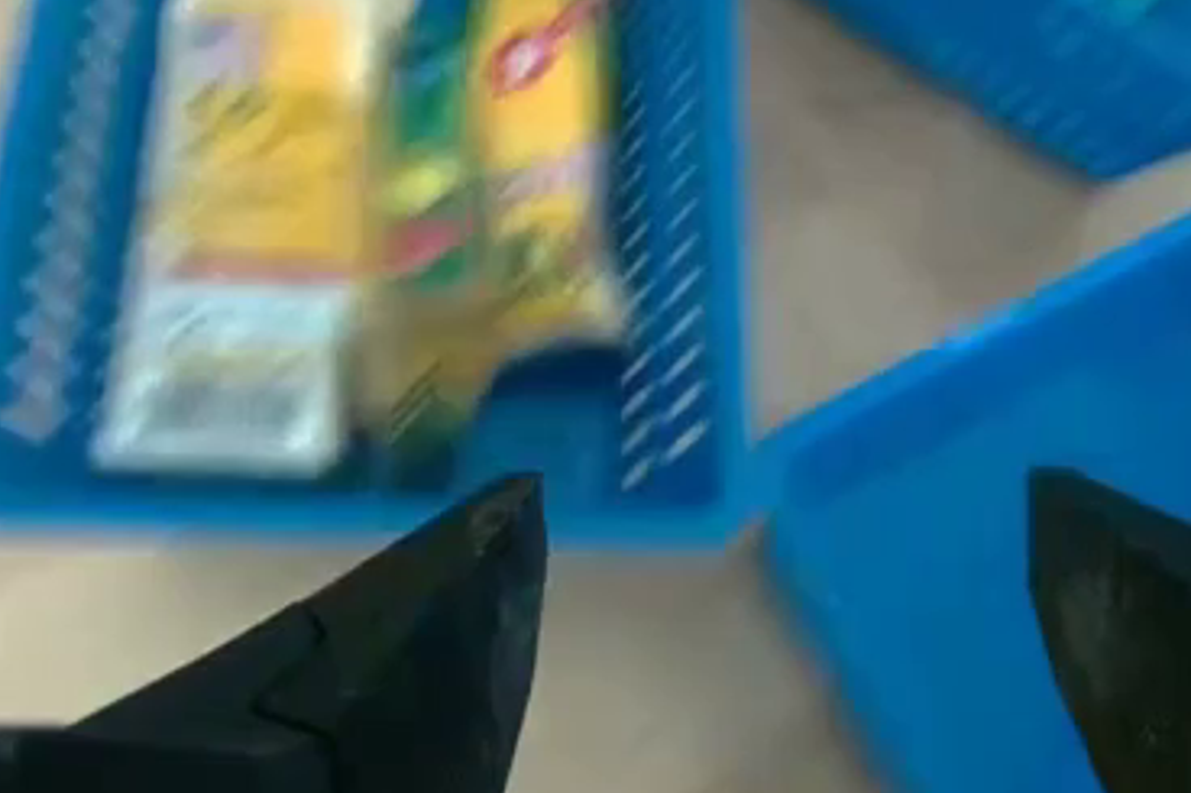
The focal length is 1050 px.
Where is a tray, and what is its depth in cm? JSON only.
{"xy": [63, 215], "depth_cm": 16.7}
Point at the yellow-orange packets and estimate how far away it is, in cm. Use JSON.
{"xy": [351, 182], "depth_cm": 19.2}
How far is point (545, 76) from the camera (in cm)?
20.9
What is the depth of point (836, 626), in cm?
20.2
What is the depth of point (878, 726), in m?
0.208
